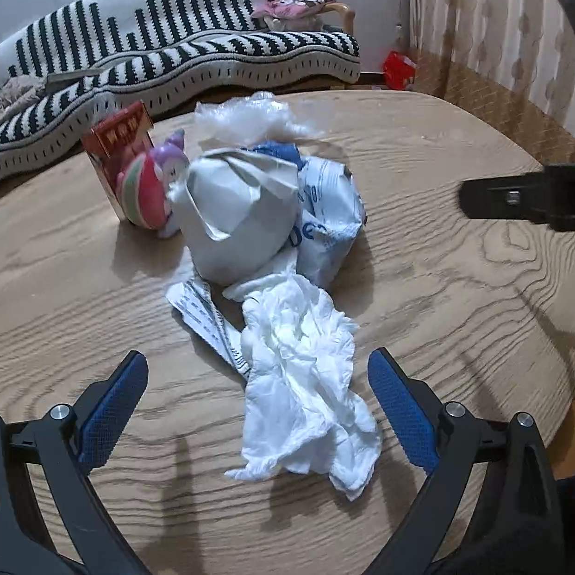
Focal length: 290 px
farther object (the striped sofa at (179, 51) | the wooden table at (461, 297)) = striped sofa
the grey-white crumpled bag at (234, 223) width (metres) = 0.07
the crumpled white tissue at (300, 381) observed depth (metres) = 0.10
farther target (the red box at (119, 135), the printed paper slip at (203, 321)) = red box
